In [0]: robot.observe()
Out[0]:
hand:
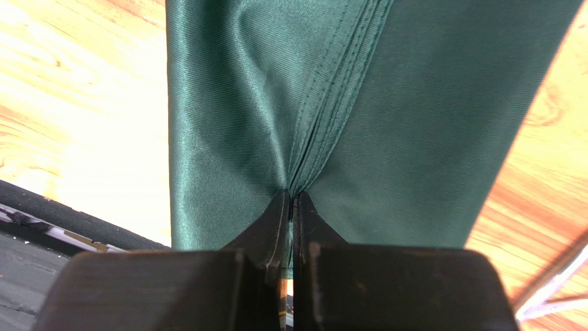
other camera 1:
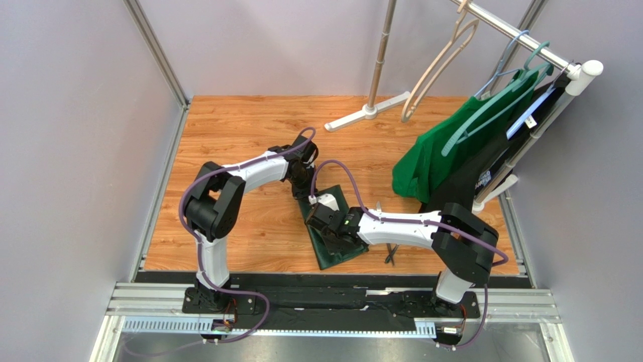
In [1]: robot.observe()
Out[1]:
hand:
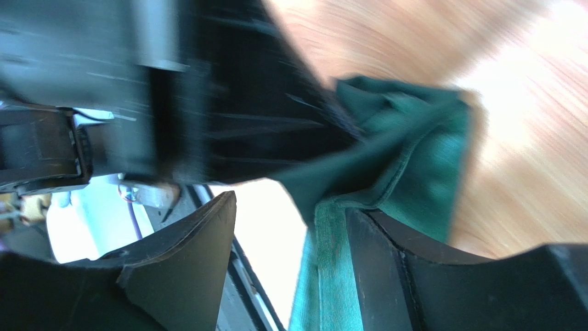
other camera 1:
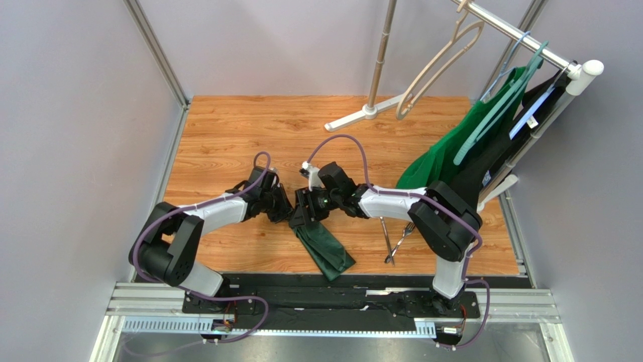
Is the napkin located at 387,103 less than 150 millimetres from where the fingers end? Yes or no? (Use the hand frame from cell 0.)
yes
